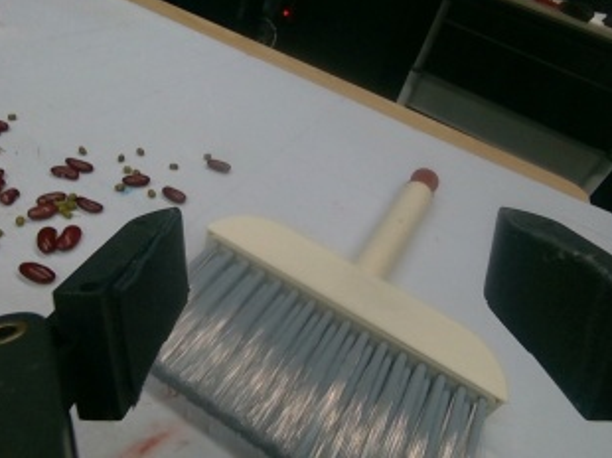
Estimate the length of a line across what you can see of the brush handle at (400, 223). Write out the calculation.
Physical size ≈ 2.2 cm
Opposite edges: (385, 213), (413, 231)
Size in pixels = sqrt((413 - 385)^2 + (231 - 213)^2) = 33 px
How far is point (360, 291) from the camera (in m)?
0.212
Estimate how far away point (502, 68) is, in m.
1.526
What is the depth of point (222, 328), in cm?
18.5
